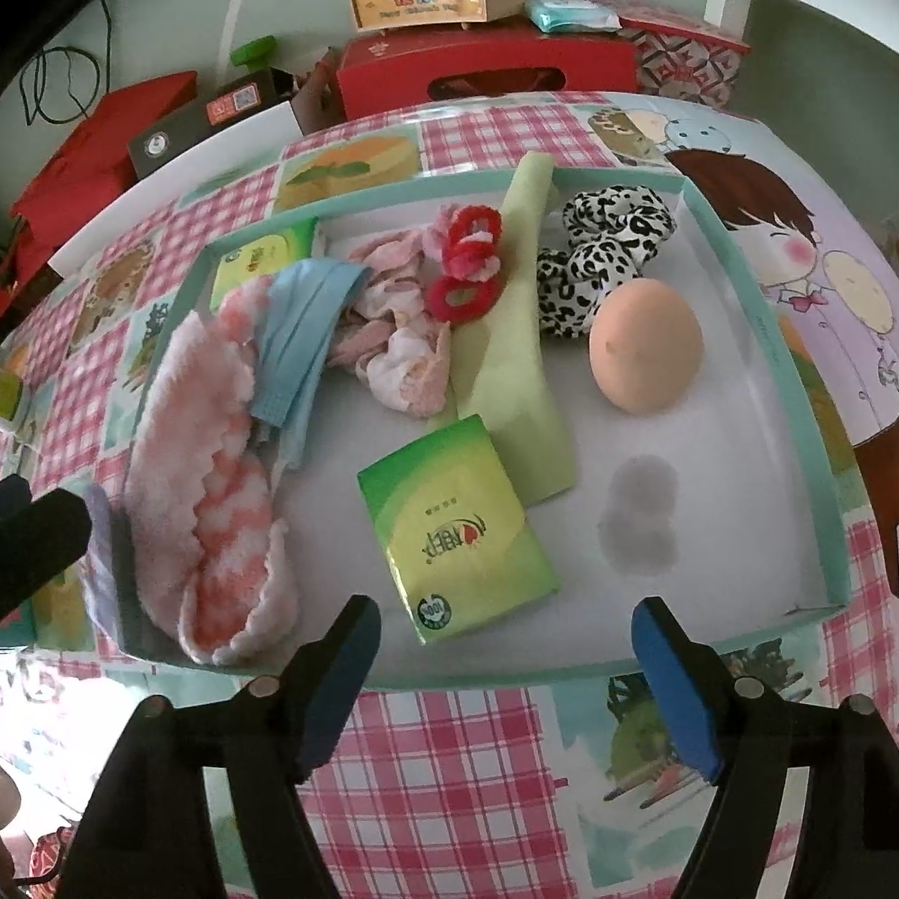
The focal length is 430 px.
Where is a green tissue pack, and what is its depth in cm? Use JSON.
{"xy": [456, 536], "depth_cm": 12.5}
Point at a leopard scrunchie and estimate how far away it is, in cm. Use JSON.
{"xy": [599, 242], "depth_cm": 14.0}
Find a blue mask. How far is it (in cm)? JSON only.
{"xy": [301, 332], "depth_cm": 14.3}
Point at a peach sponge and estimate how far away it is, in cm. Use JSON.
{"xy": [644, 349], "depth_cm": 13.3}
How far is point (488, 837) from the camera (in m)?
0.117
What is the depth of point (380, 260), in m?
0.157
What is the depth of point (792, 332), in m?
0.167
